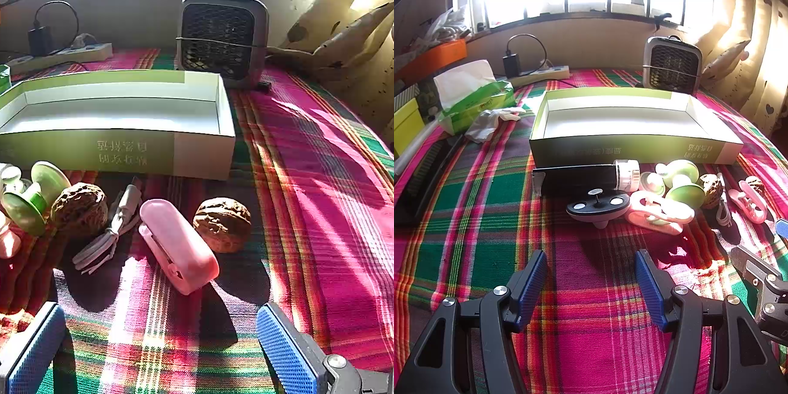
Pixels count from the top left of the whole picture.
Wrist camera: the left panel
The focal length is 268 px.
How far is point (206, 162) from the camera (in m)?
0.168
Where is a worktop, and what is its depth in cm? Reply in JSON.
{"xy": [356, 212], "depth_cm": 16.1}
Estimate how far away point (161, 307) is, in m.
0.121
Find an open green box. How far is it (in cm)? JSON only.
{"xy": [91, 147], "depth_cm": 16.9}
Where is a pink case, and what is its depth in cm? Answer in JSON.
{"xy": [180, 243], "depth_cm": 11.8}
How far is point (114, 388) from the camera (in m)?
0.097
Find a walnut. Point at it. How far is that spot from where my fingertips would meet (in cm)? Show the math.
Where the fingertips would meet: pixel (160, 308), depth ≈ 12.9 cm
Walnut: pixel (222, 224), depth ≈ 12.8 cm
Forward = object depth - fingertip depth = 12.8 - 12.9 = -0.1 cm
Right of the fingertips ≈ 3.0 cm
Down from the fingertips ≈ -4.1 cm
Distance = √(forward² + right² + down²) = √((-0.1)² + 3.0² + (-4.1)²) = 5.1 cm
